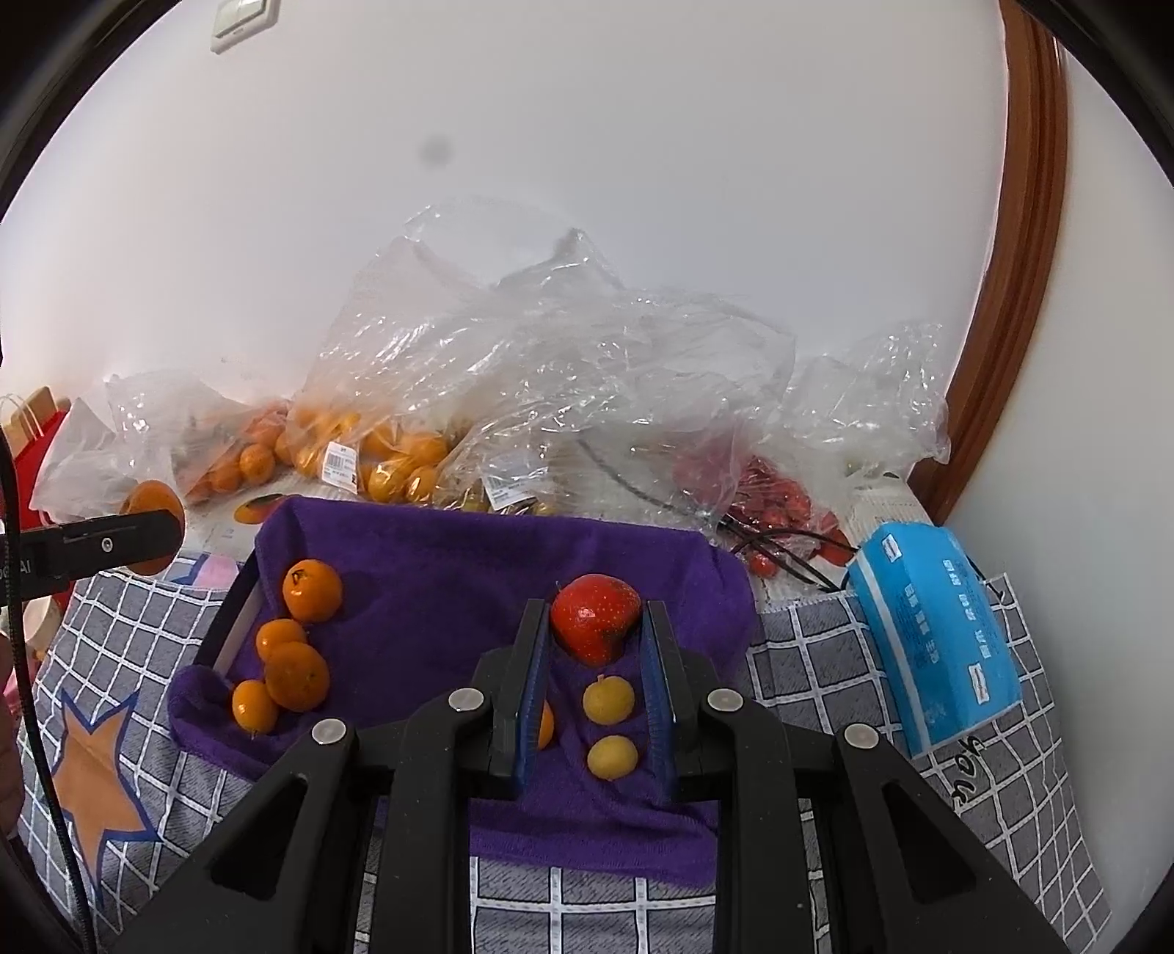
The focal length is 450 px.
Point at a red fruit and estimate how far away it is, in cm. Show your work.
Pixel: (593, 610)
Opposite edges: (574, 656), (611, 576)
Span in pixels = √((611 − 574)² + (656 − 576)²) = 88 px
Physical span ≈ 2.2 cm
Distance from the camera = focal length × physical span / span in pixels = 450 × 2.2 / 88 = 11.3 cm
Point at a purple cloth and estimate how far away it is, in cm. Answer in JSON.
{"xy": [438, 588], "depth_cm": 29.1}
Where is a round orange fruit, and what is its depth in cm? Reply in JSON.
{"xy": [295, 671], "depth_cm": 19.9}
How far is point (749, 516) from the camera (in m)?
0.332
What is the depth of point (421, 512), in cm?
30.5
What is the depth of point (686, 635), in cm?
26.1
